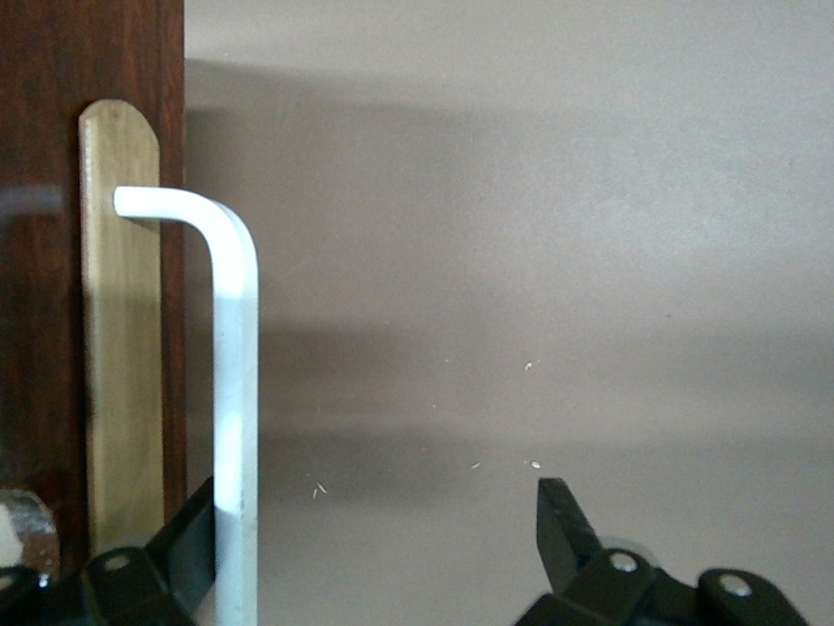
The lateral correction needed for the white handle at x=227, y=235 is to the left.
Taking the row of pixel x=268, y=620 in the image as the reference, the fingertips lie above it.
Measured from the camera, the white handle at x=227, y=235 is 0.123 m away.
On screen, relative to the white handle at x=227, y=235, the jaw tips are lower.
